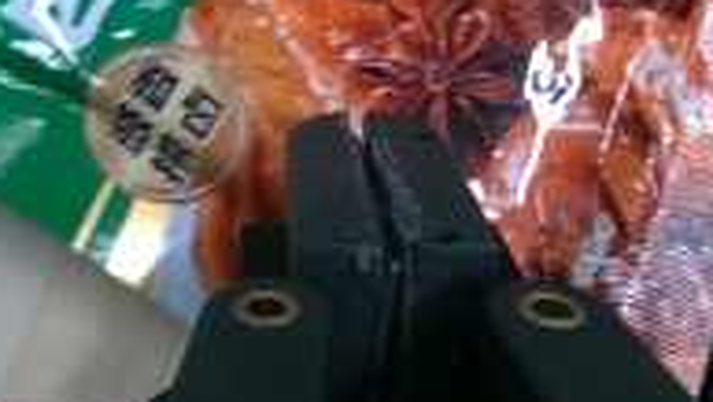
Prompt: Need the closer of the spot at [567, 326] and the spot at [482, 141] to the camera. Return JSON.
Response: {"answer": "spot at [567, 326]"}

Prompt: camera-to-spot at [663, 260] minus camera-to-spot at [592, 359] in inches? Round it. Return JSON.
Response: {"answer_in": 3}

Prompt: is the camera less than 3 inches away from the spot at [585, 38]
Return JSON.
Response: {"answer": false}

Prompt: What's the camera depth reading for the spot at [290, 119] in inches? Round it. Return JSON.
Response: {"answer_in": 5}

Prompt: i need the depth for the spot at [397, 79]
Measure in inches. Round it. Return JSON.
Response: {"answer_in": 5}

